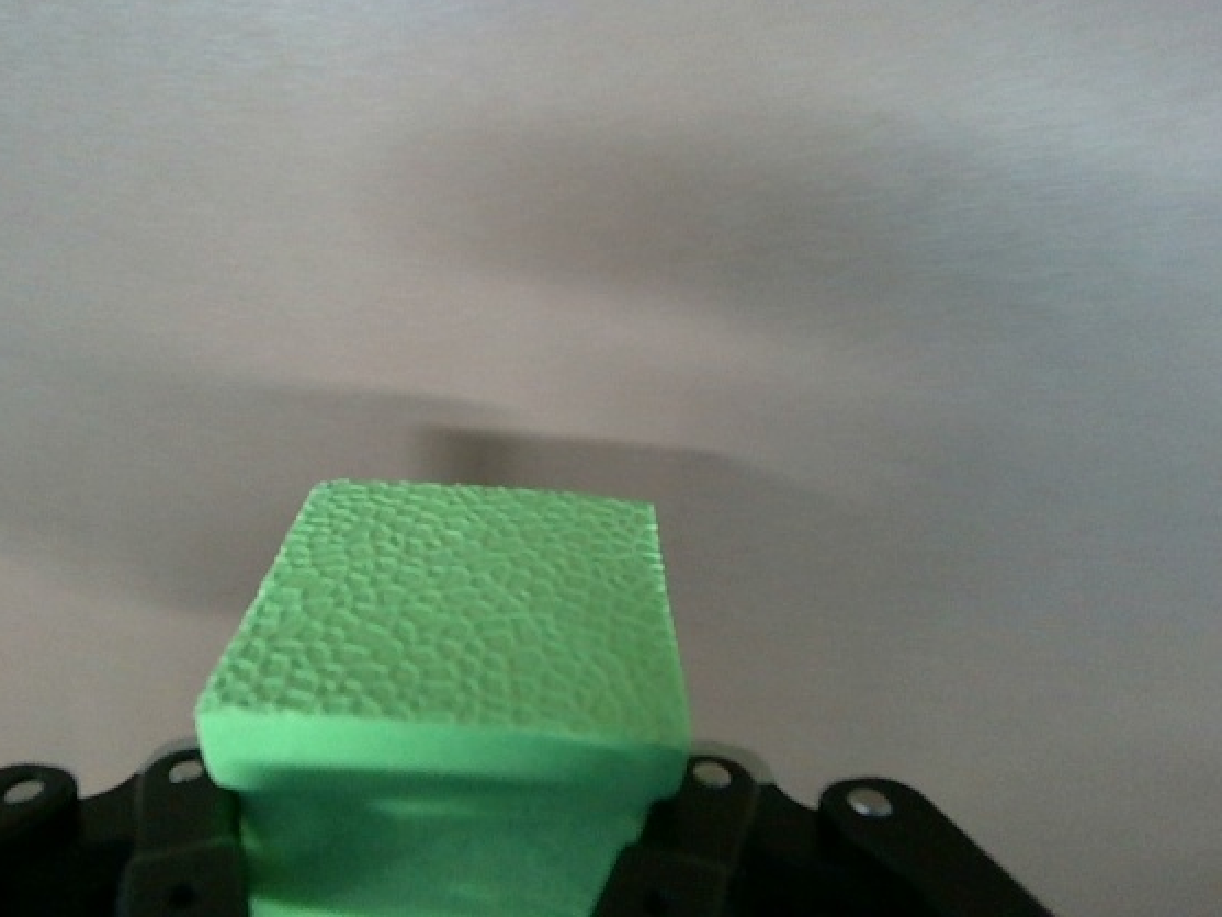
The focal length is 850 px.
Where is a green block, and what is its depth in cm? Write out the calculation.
Position in the image: (444, 720)
Opposite edges: (200, 699), (683, 699)
Apparent size = 683 - 200 = 483 px
Physical size: about 6.1 cm
Distance from the camera = focal length * physical size / apparent size = 850 * 6.1 / 483 = 10.7 cm
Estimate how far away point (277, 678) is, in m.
0.11
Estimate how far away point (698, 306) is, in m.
0.19
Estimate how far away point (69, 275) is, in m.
0.19
